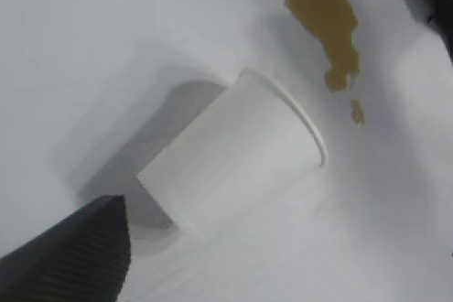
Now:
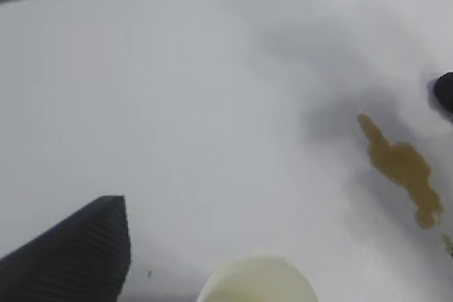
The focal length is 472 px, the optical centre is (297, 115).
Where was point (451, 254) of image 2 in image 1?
[357, 122]
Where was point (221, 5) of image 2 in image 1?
out of view
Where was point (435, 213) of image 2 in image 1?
[349, 75]
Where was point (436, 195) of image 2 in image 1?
[356, 54]
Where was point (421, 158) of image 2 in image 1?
[350, 8]
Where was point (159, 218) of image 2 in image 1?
out of view
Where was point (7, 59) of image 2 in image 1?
out of view
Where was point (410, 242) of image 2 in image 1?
[313, 103]
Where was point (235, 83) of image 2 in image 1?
out of view
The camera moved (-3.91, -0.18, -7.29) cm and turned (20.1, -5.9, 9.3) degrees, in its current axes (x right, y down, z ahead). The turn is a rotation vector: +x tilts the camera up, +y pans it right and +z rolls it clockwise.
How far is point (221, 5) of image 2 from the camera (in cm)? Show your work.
Match in image 1: out of view, so can't triangulate
Depth by eye ≈ 43.4 cm
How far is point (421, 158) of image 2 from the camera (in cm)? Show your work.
Match in image 1: (350, 8)
Lens distortion: small
Without the rotation = (350, 8) rotated by (-20.1, 5.9, -9.3) degrees = (394, 164)
Parallax in x = 394 - 421 = -27 px
Pixels from centre = 394 - 297 = 97 px
Depth = (focal length × move right - pixels from centre × move ahead) / parallax = (472 × (-3.91) - 97 × (-7.29)) / (-27) = (-1845.52 - (-707.13)) / (-27) = -1138.39 / (-27) = 42.2 cm
